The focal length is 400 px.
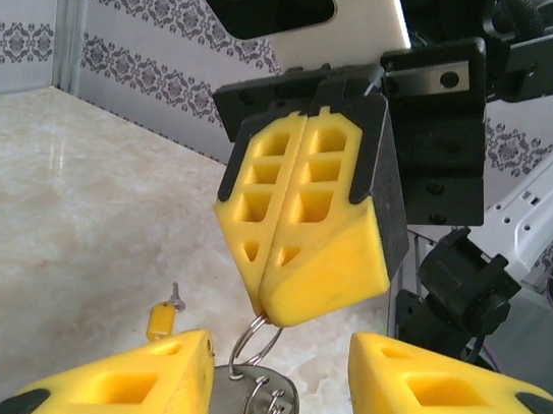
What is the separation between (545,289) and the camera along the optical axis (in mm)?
697

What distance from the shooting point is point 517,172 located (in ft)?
2.176

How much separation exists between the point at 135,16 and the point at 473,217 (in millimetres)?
778

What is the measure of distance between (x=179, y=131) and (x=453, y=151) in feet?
2.388

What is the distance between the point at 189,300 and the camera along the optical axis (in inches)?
16.55

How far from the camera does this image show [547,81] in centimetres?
21.1

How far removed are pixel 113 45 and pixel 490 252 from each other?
2.480 ft

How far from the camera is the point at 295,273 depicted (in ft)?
0.337

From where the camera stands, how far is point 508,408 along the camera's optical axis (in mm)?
61

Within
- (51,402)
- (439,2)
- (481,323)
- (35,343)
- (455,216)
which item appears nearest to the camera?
(51,402)

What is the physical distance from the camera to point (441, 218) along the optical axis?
16.0 centimetres

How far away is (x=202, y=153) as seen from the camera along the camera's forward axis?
81.6cm

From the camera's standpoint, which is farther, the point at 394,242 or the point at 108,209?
the point at 108,209

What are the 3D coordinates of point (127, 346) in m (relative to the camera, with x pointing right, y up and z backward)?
(-0.130, -0.122, -0.349)

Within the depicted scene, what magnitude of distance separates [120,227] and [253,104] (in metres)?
0.376

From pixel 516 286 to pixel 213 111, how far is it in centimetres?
59.2

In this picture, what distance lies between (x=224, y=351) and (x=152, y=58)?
610 mm

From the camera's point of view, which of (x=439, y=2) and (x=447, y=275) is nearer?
(x=439, y=2)

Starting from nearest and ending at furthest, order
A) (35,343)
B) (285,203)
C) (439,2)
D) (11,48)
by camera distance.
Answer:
(285,203) < (439,2) < (35,343) < (11,48)

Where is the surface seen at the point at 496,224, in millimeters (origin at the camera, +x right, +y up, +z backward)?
(220, -17, -398)

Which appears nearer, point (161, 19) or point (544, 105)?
point (544, 105)

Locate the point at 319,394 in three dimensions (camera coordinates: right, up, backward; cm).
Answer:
(4.0, -17.5, -37.3)

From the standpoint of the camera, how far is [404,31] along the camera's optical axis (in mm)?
140
